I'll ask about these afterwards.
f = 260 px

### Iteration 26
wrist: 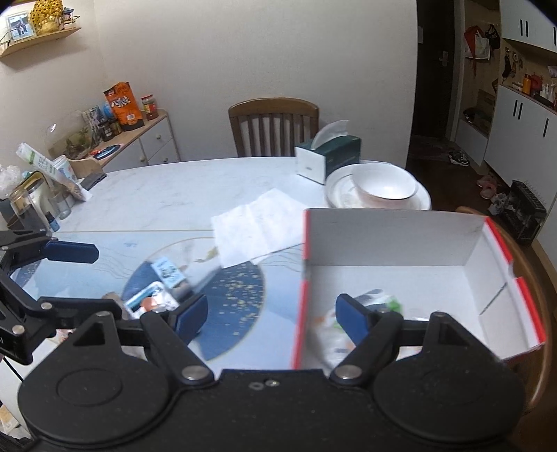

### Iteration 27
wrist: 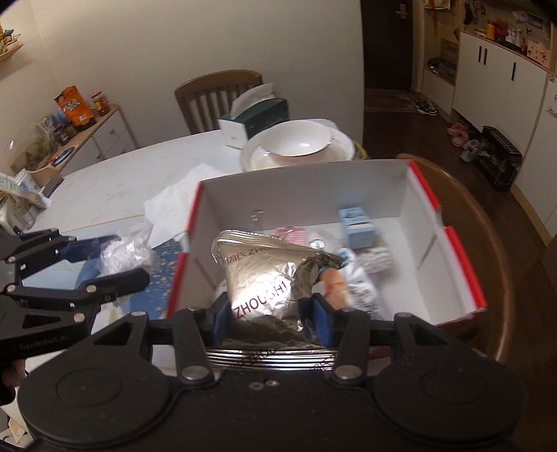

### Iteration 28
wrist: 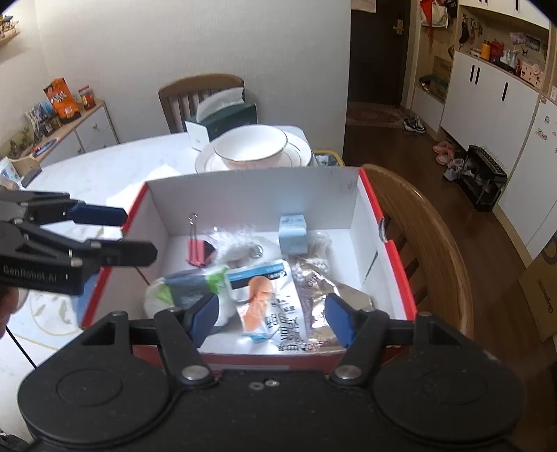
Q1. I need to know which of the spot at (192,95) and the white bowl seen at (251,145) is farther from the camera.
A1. The spot at (192,95).

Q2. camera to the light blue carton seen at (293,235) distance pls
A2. 273 mm.

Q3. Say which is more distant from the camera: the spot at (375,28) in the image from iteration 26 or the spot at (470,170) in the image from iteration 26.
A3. The spot at (470,170) in the image from iteration 26.

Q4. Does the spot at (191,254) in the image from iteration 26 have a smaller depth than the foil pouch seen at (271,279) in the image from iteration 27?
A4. Nope.

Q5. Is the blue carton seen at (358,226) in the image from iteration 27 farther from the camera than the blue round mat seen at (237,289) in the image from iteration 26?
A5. Nope.

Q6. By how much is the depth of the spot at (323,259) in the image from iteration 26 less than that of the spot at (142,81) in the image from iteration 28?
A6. 636 mm.

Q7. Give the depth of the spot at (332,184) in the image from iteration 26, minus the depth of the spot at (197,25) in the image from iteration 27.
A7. -367 mm.

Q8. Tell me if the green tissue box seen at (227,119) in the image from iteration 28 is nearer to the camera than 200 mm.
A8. Nope.

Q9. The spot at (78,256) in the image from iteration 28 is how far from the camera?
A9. 117 mm.

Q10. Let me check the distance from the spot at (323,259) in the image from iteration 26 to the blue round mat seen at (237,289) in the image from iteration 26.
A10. 136 mm.

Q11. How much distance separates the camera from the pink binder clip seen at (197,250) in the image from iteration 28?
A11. 314 mm.

